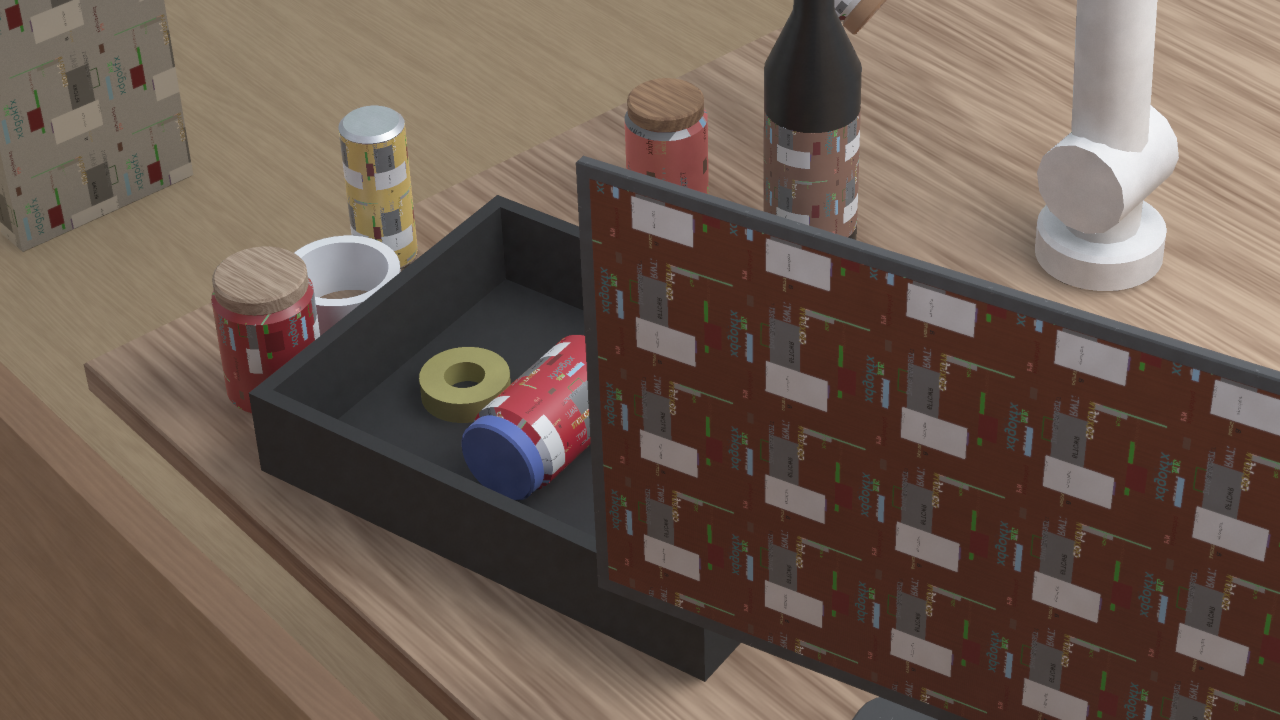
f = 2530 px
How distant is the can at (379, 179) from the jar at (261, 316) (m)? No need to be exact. 0.2
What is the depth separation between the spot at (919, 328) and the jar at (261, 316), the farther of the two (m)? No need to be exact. 0.5
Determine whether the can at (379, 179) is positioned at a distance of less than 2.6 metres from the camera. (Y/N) Y
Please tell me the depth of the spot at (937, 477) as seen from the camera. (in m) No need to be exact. 1.4
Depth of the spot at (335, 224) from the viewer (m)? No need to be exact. 3.4
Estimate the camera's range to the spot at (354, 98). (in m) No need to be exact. 3.6
